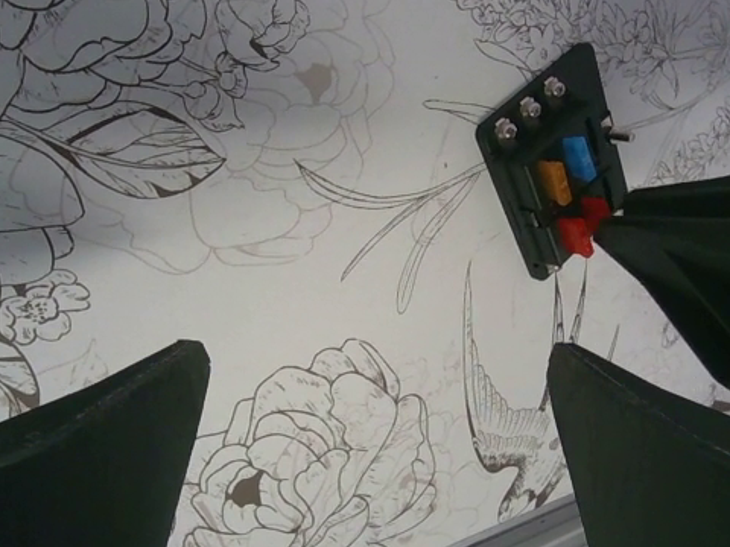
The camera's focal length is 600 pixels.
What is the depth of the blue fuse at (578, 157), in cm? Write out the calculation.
Actual size ≈ 1.8 cm
Opposite edges: (573, 137), (584, 181)
Size in pixels = √((584 − 573)² + (181 − 137)²) = 45 px
Distance = focal length × actual size / size in pixels = 600 × 1.8 / 45 = 24.0 cm
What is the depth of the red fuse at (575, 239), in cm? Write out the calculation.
Actual size ≈ 1.7 cm
Opposite edges: (569, 219), (581, 255)
Size in pixels = √((581 − 569)² + (255 − 219)²) = 38 px
Distance = focal length × actual size / size in pixels = 600 × 1.7 / 38 = 26.8 cm
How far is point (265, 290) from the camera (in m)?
0.21
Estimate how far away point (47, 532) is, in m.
0.08
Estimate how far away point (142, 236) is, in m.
0.18
